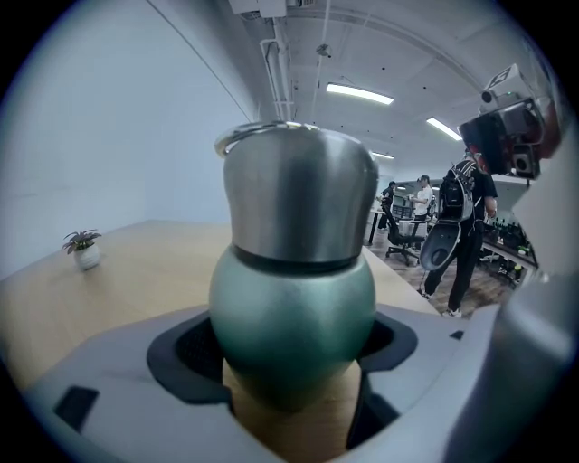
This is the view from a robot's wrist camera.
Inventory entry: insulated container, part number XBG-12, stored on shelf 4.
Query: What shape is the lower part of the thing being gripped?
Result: It is rounded and bulbous, narrowing toward the bottom.
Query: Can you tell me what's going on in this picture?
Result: A gripper holds a green container with a silver metallic top over a light wooden table, with a small potted plant to the left and people in a workspace in the background.
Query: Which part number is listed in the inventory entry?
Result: XBG-12
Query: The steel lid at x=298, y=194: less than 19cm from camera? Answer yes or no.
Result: Yes
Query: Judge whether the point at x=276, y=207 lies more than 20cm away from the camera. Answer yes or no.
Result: No
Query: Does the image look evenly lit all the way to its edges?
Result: No, the corners fade to black around a bright, wide-angle view.
